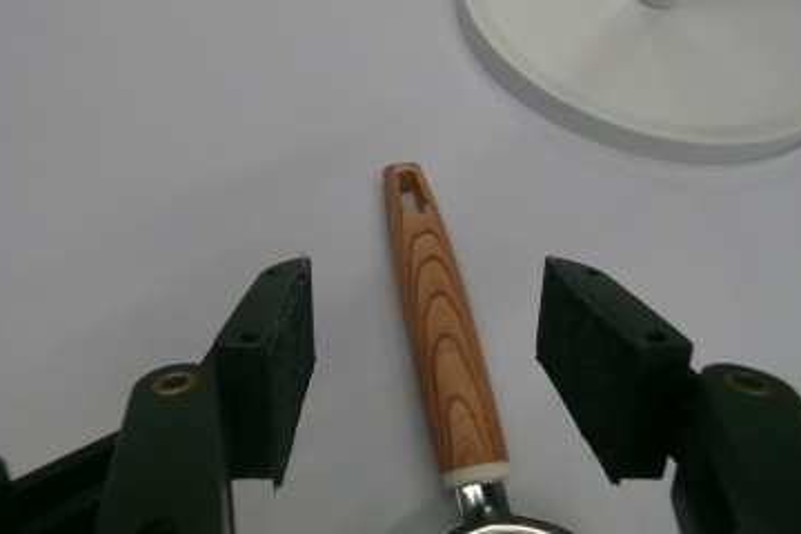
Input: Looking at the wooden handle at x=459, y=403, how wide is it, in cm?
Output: 2.1
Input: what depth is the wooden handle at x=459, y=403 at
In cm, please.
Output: 14.2
